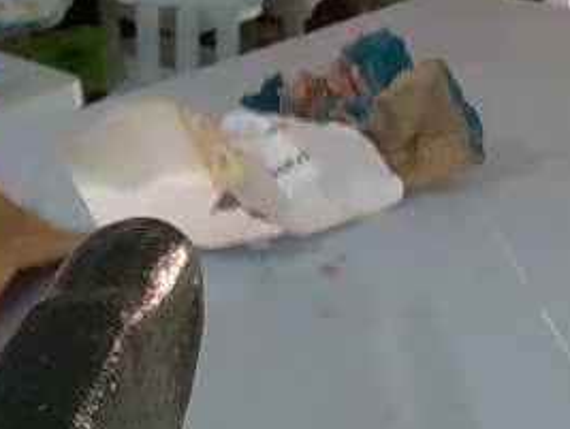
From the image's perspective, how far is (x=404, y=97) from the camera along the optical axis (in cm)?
44.3

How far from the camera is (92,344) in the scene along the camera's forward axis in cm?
7.5

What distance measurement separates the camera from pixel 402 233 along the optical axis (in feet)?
1.41

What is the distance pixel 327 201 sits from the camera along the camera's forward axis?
42.7 centimetres

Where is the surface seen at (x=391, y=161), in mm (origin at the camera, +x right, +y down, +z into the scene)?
(56, -29, 452)

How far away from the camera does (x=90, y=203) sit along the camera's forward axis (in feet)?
1.38

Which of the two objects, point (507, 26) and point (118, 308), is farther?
point (507, 26)

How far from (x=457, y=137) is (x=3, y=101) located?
3.358 ft

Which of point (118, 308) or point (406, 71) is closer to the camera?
point (118, 308)

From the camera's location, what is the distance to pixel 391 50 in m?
0.45

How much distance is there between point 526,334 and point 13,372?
31.0cm

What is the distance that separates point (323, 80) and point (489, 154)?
12.5 centimetres

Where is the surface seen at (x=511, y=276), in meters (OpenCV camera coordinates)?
(0.106, 0.028, 0.399)

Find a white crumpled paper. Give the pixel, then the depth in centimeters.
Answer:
(229, 169), 41.8 centimeters

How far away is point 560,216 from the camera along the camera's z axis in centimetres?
45.8

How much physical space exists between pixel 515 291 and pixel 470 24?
53.2 centimetres

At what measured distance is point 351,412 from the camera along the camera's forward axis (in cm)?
30.8

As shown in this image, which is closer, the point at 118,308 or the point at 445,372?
the point at 118,308
